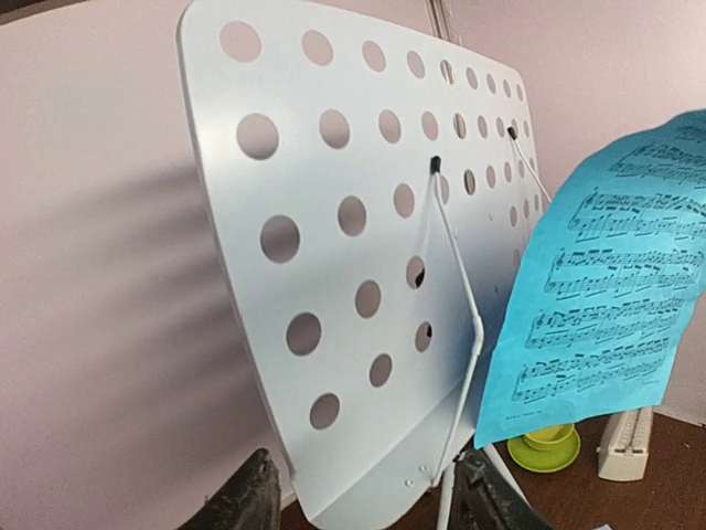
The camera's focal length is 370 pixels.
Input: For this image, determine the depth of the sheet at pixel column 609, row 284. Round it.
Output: It's about 19 cm away.
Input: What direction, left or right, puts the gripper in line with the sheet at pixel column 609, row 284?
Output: I'd say right.
